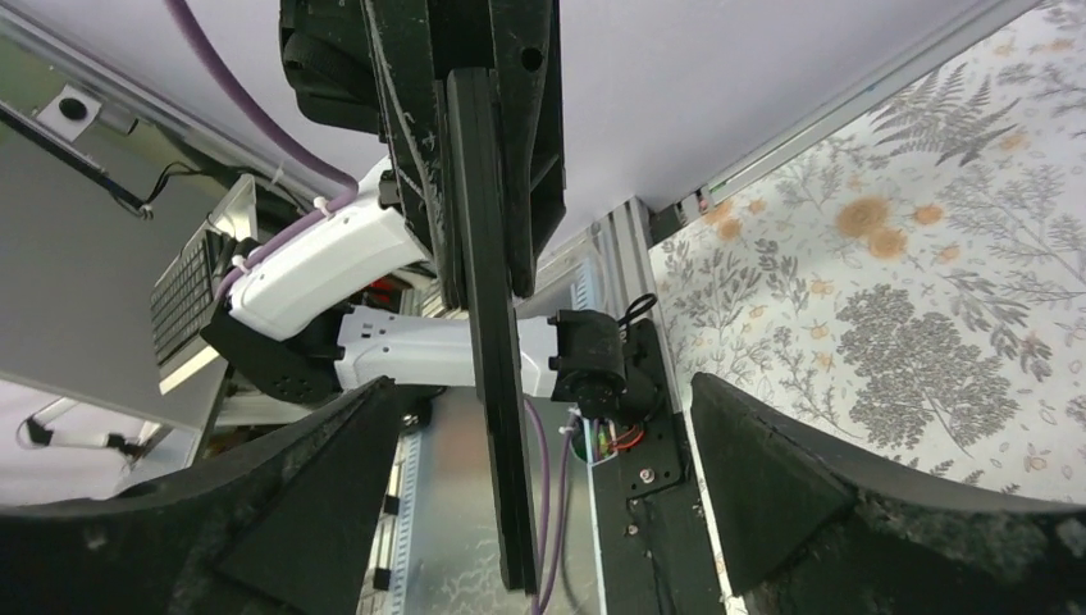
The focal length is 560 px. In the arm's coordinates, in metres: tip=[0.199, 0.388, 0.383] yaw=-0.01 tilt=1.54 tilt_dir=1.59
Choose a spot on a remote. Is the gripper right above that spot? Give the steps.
Remote: at (493, 372)
Where the gripper would land: (934, 591)
Error right in the image ~ -0.010 m
Error up in the image ~ 0.004 m
Image right, in the arm's axes = (cos(yaw), sin(yaw)) = (cos(-0.01), sin(-0.01)) = (1.000, -0.010)
Image up, in the arm's axes = (-sin(yaw), cos(yaw)) = (0.010, 1.000)
Move = error right * image right + error up * image up = -0.010 * (1.000, -0.010) + 0.004 * (0.010, 1.000) = (-0.010, 0.004) m
New position = tip + move = (0.199, 0.388) + (-0.010, 0.004) = (0.189, 0.392) m
Distance to move = sqrt((-0.010)**2 + 0.004**2) = 0.011 m
Lined up (within 0.02 m)? 0.011 < 0.02, so yes
